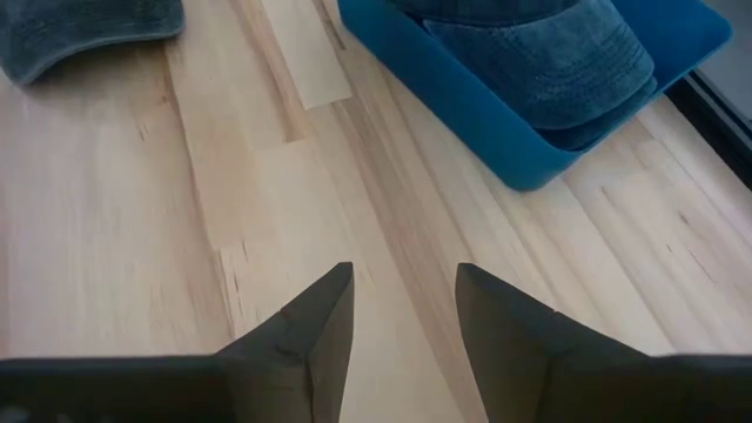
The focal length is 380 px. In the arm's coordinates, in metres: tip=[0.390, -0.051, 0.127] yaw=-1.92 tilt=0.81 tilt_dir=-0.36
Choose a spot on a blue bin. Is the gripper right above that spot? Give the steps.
Blue bin: at (470, 106)
Spot straight below the gripper: (389, 341)
Offset right in the picture ~ 0.055 m
Offset up in the picture ~ 0.149 m
Picture right, in the arm's axes = (cos(yaw), sin(yaw)) = (cos(-1.92), sin(-1.92)) = (-0.342, -0.940)
Picture up, in the arm's axes = (-sin(yaw), cos(yaw)) = (0.940, -0.342)
Move = offset right * picture right + offset up * picture up = 0.055 * (-0.342, -0.940) + 0.149 * (0.940, -0.342) = (0.121, -0.103) m
Goal = tip + move = (0.390, -0.051) + (0.121, -0.103) = (0.511, -0.154) m
Length of the move = sqrt(0.121**2 + (-0.103)**2) = 0.159 m
Lined up (within 0.02 m)? 0.159 >= 0.02, so no
